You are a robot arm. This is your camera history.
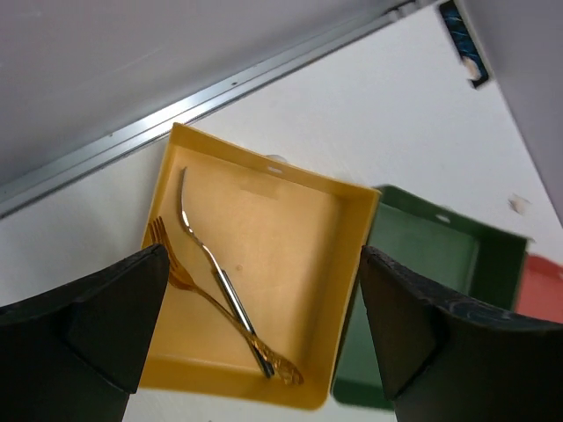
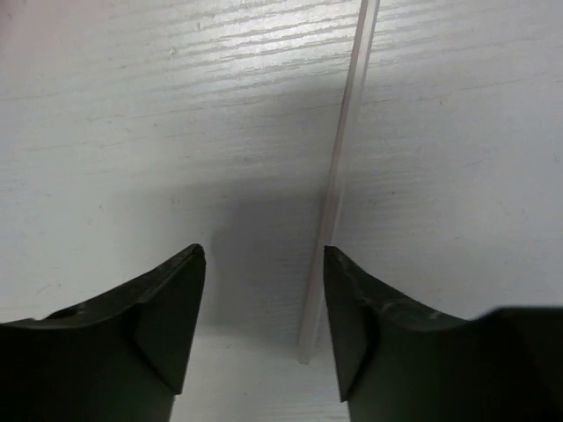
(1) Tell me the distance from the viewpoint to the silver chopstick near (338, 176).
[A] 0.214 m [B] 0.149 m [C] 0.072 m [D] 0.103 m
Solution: B
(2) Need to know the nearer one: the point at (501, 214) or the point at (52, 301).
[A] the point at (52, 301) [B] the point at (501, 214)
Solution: B
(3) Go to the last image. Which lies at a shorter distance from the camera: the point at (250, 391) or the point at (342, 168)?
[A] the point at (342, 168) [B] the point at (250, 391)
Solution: A
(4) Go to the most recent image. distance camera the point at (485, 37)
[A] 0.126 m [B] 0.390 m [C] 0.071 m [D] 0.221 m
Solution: A
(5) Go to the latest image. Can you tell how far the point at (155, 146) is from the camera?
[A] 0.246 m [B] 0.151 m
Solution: B
